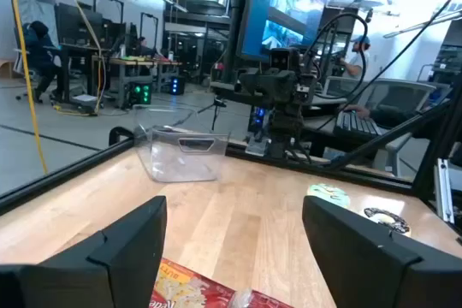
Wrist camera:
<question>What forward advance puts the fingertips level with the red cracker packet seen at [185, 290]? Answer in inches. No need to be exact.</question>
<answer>6 inches</answer>
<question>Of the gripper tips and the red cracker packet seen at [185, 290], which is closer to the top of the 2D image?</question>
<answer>the gripper tips</answer>
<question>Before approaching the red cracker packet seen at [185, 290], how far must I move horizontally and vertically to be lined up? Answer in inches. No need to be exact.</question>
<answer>1 inch left, 7 inches down</answer>
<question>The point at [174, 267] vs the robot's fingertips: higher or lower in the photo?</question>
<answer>lower</answer>
